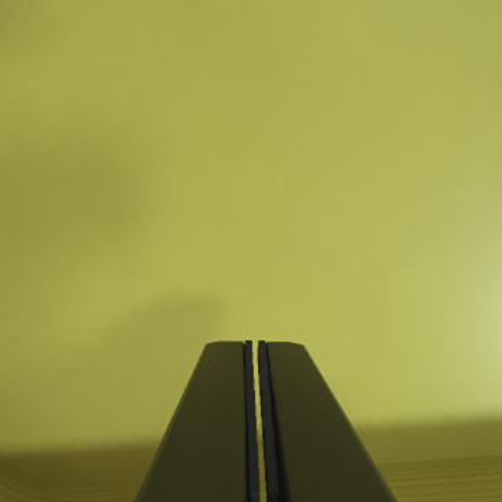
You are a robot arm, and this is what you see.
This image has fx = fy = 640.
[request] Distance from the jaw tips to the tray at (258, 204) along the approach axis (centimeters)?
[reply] 6.8 cm forward.
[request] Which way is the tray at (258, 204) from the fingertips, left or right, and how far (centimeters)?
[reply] That's 0.3 cm to the right.
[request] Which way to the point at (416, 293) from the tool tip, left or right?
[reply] Going by the photo, right.
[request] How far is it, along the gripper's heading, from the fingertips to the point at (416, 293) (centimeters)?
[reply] 6.8 cm more.
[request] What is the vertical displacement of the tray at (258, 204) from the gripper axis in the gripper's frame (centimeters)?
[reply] 0.7 cm up relative to the gripper axis.
